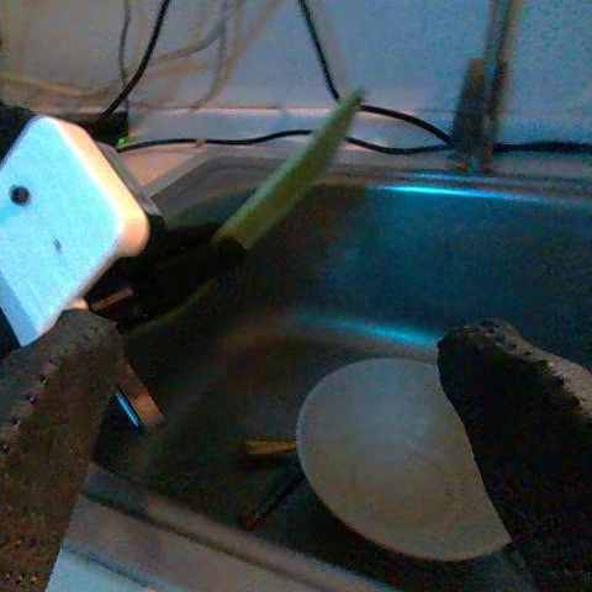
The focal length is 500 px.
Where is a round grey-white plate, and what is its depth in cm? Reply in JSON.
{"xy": [395, 463], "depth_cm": 36.9}
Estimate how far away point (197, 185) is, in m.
0.48
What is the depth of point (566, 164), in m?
0.43
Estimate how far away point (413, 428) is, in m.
0.38
